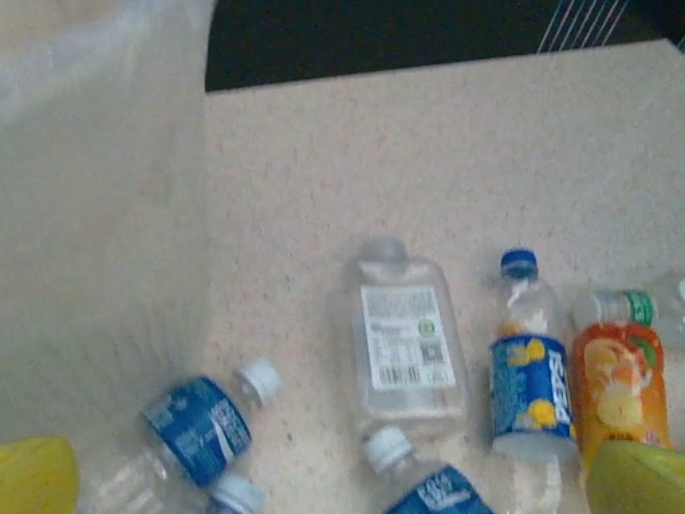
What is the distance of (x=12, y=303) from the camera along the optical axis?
173mm

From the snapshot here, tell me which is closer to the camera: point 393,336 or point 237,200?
point 393,336

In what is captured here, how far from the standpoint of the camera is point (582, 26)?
72.3 centimetres

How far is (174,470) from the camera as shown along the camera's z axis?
35.4cm

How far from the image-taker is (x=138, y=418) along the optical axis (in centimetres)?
33.7

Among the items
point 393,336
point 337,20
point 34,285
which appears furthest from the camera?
point 337,20

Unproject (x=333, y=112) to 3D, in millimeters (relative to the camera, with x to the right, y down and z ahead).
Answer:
(-11, -167, 607)

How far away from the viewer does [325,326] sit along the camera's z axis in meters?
0.442

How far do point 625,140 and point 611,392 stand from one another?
38.6 centimetres

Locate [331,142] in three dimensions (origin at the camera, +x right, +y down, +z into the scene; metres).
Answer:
(-0.012, -0.124, 0.576)

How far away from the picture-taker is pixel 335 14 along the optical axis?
1.898ft

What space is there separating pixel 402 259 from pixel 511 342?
10.6 centimetres

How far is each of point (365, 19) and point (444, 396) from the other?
436 millimetres

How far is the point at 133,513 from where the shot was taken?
1.111ft

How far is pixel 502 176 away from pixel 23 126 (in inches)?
20.50

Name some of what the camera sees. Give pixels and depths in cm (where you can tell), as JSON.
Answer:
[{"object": "round plastic bin", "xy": [30, 248], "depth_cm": 16.1}, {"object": "blue-capped clear bottle", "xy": [527, 375]}]

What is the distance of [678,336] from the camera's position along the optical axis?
445mm

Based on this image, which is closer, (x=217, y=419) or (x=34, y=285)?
(x=34, y=285)
